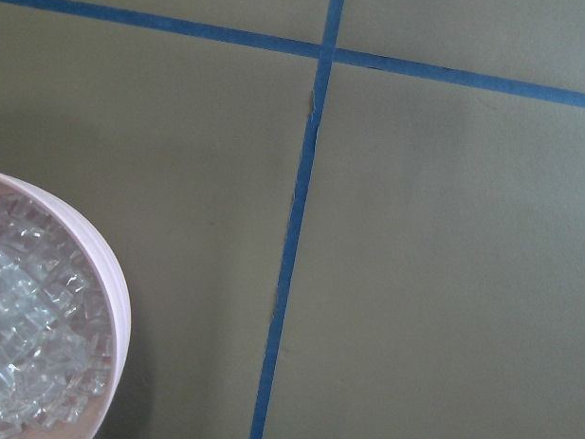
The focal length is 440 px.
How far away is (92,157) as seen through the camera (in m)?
0.33

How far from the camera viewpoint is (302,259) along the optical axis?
0.34 m

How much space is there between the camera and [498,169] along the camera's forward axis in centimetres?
32.8

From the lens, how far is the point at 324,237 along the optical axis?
0.33 meters

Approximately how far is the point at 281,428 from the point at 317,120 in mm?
242

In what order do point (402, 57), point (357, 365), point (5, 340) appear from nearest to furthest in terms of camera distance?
point (5, 340) < point (402, 57) < point (357, 365)

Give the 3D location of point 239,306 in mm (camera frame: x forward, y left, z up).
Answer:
(340, 41, -68)

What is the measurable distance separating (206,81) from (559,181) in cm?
27.5

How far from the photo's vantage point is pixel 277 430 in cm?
34.9

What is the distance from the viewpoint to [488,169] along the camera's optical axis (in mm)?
328

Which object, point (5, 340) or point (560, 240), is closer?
point (5, 340)

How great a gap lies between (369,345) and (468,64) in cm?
22.5

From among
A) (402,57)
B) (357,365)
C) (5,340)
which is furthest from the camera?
(357,365)

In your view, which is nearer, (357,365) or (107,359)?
(107,359)

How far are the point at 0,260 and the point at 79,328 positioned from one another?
2.60 inches

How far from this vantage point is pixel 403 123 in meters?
0.33

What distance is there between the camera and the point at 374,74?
32.2 centimetres

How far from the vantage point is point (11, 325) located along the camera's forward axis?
0.28 meters

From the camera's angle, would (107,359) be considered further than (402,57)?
No

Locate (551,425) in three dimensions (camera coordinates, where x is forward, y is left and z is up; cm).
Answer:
(34.6, -20.5, -16.3)

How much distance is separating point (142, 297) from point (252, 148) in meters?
0.14

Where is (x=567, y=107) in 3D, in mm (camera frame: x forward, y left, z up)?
(323, -204, 83)

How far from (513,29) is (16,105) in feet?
1.22
